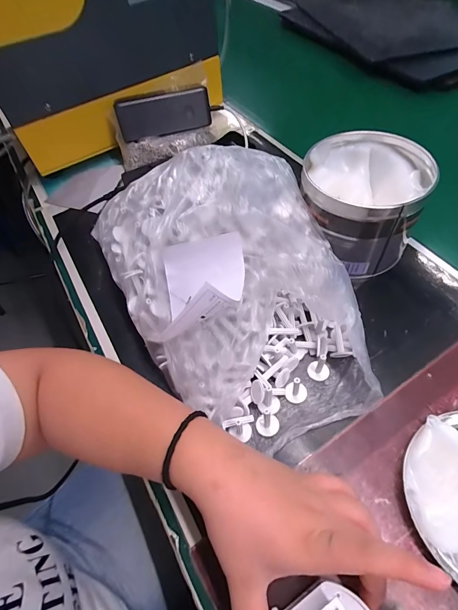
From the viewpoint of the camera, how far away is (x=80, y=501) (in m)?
0.418

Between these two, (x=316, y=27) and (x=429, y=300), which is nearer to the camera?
(x=429, y=300)

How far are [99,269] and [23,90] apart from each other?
1.626 feet

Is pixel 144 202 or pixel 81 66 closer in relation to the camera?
pixel 144 202

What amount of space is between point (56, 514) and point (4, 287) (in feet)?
3.620

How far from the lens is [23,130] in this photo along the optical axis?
46.4 cm

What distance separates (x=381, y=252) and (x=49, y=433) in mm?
353

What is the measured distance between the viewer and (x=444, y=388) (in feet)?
0.991

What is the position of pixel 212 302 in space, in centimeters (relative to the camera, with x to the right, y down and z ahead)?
(-1.3, -0.2, 26.3)

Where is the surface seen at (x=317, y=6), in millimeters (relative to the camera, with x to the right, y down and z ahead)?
(237, -795, 887)

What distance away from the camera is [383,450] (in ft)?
0.914

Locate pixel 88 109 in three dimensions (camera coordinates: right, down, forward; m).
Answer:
(-0.202, -0.280, 0.478)

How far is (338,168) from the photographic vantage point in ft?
1.210

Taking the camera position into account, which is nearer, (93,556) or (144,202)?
(144,202)

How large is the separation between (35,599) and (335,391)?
268 mm

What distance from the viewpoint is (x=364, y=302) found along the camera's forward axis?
1.178ft

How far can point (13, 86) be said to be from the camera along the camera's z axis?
0.643m

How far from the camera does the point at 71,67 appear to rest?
55.2cm

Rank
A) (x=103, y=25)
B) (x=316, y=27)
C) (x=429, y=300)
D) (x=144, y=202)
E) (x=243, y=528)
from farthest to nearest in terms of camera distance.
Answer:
(x=316, y=27) > (x=103, y=25) > (x=429, y=300) > (x=144, y=202) > (x=243, y=528)

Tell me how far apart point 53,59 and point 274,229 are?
512 mm

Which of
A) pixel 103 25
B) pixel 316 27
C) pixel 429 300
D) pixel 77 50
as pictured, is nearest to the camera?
pixel 429 300

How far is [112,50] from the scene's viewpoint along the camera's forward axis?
0.516m

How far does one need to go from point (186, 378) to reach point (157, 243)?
0.125 meters
